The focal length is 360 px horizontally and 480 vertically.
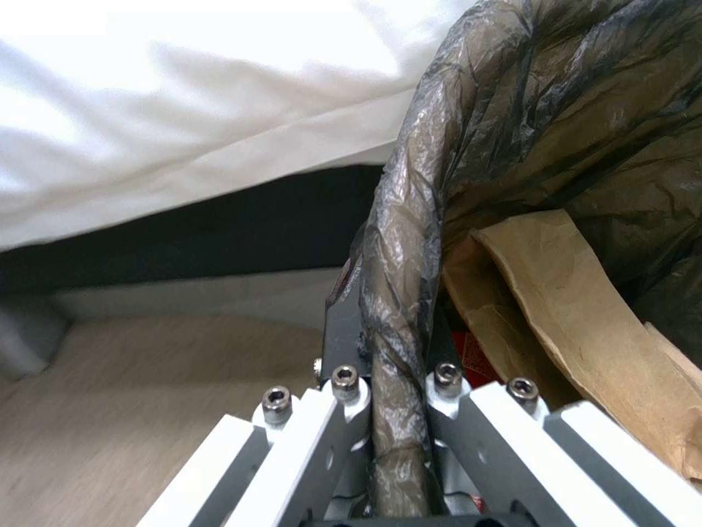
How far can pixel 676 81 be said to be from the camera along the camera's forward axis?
0.529 ft

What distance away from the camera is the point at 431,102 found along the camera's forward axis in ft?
0.359

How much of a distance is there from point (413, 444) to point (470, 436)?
0.014 metres

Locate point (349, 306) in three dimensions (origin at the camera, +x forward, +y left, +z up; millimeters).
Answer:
(125, 0, -11)

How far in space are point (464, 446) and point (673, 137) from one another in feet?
0.614

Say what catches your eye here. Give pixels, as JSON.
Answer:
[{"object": "brown crumpled paper", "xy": [570, 308]}, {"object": "red wrapper", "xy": [475, 358]}]

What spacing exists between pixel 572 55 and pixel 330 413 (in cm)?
13.5

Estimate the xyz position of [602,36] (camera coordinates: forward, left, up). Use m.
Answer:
(0.136, -0.097, 0.066)

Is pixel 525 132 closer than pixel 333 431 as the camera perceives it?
No

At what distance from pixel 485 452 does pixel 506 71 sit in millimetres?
94

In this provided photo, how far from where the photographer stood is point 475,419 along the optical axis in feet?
0.277

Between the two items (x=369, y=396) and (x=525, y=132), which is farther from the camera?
(x=525, y=132)

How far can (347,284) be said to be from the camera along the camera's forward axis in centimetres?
13.3

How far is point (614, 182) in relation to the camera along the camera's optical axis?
200mm

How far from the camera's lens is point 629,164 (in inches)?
7.61

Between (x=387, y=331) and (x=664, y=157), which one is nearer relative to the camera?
(x=387, y=331)

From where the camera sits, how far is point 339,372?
0.100 metres

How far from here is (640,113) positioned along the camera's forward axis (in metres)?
0.170
